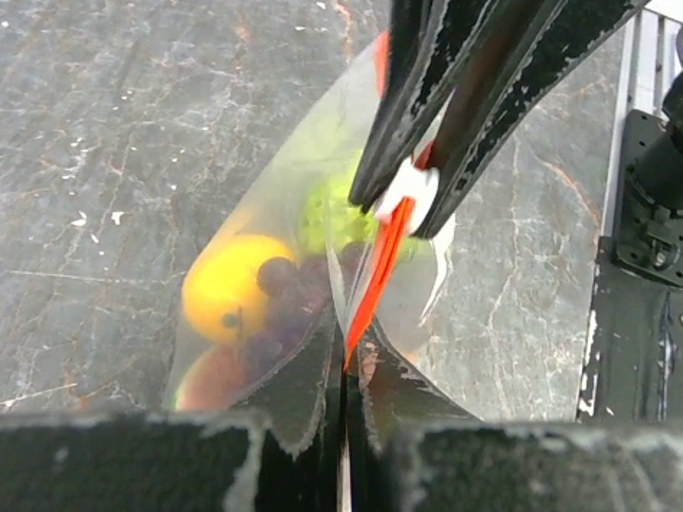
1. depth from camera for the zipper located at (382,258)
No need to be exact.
approx. 12 centimetres
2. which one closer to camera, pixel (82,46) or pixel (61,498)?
pixel (61,498)
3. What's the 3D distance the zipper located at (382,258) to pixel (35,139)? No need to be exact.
approx. 40 centimetres
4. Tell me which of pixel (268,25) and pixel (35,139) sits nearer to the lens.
pixel (35,139)
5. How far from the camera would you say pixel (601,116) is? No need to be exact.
approx. 55 centimetres
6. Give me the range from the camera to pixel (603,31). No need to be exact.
approx. 9 centimetres
